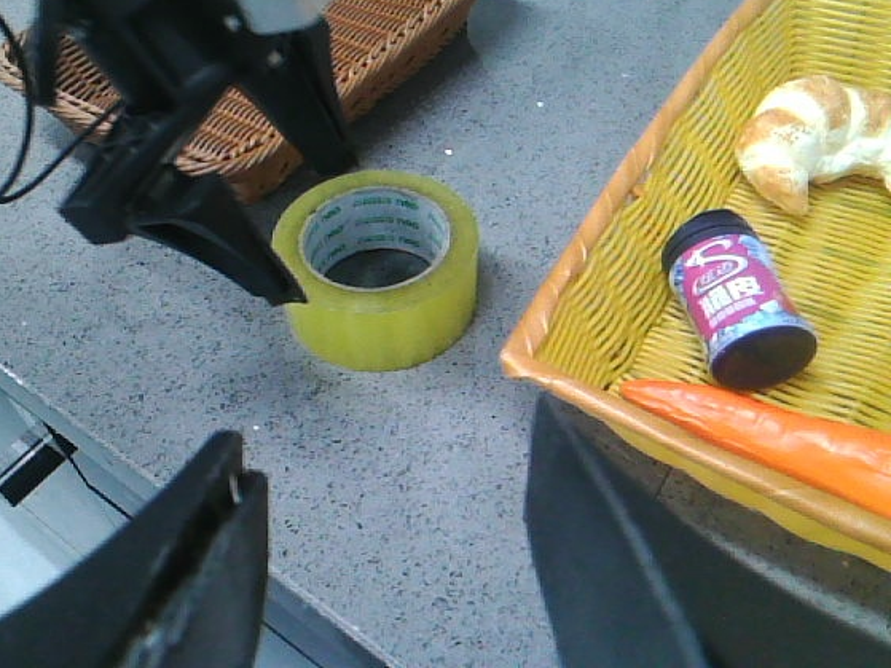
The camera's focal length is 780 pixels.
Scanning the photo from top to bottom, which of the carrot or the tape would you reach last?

the carrot

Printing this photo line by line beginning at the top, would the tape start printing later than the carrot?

no

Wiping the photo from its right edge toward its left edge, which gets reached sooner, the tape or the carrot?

the carrot

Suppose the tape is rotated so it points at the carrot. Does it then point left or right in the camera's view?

right

